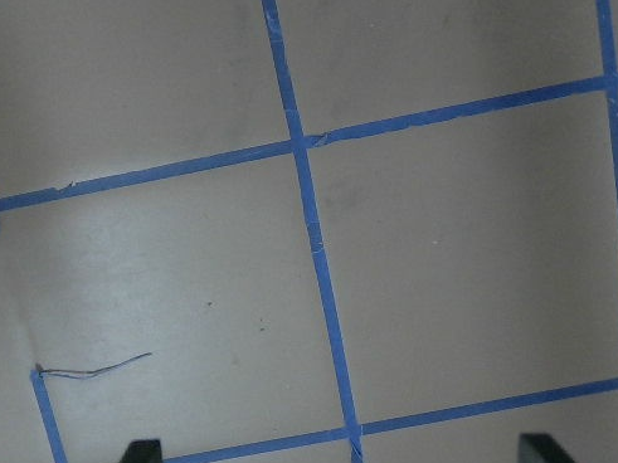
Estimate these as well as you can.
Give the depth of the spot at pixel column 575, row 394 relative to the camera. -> I'd estimate 48.5 cm.
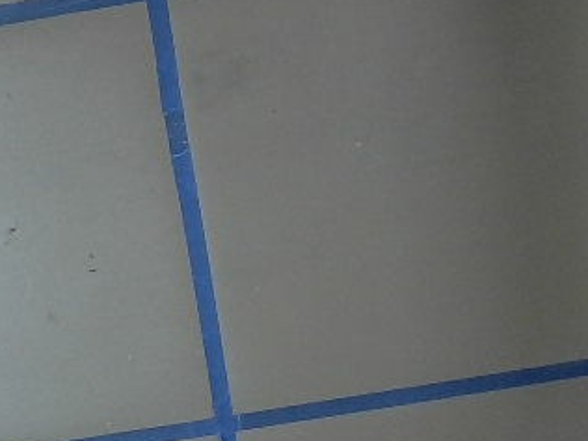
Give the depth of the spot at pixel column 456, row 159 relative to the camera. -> I'd estimate 46.3 cm.
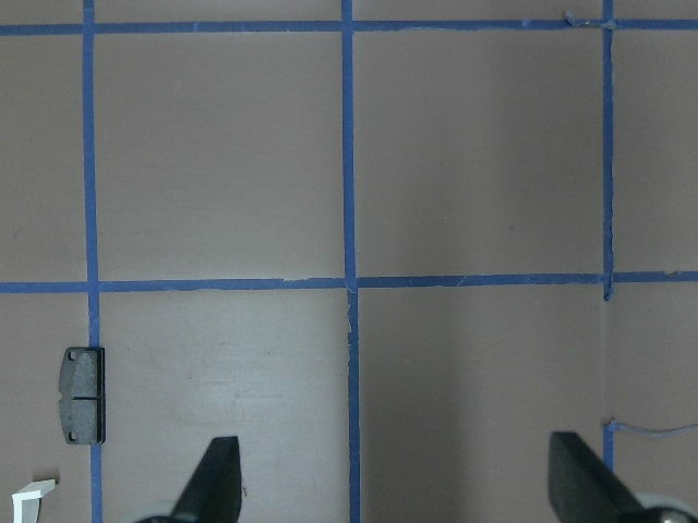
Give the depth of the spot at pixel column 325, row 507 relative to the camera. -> I'd estimate 47.6 cm.
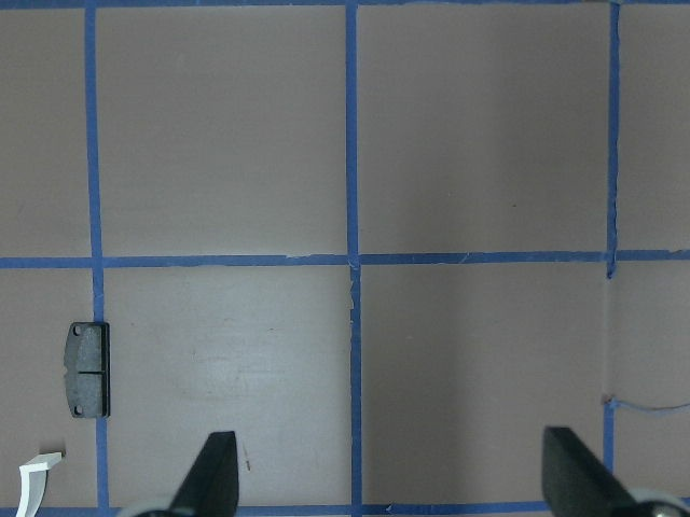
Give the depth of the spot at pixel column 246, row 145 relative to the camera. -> I'd estimate 46.5 cm.
